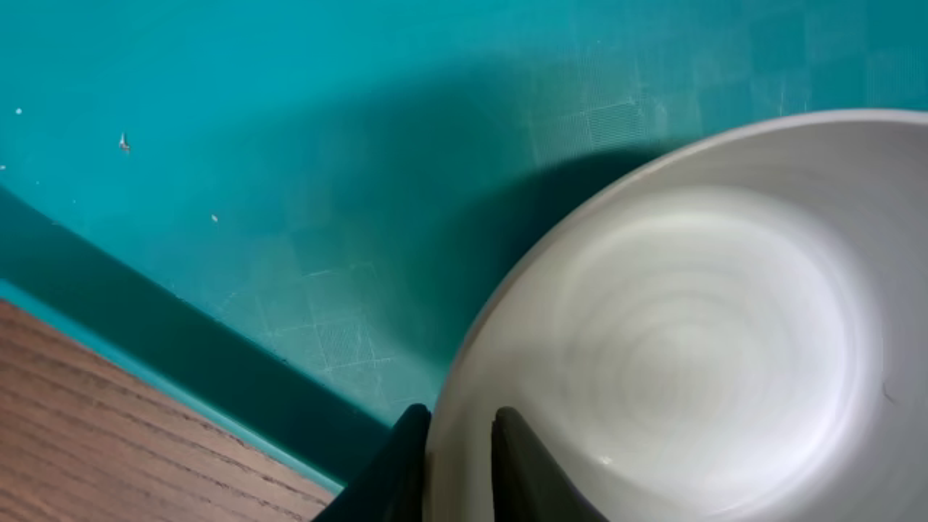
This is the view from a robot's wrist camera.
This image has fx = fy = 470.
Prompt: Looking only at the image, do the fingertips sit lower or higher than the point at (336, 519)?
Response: higher

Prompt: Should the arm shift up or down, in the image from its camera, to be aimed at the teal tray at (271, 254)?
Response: up

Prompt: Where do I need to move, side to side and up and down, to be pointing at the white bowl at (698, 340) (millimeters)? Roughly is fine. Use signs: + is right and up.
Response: 54, 11

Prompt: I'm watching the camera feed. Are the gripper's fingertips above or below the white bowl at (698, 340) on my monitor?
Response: below

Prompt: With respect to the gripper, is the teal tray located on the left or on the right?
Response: left

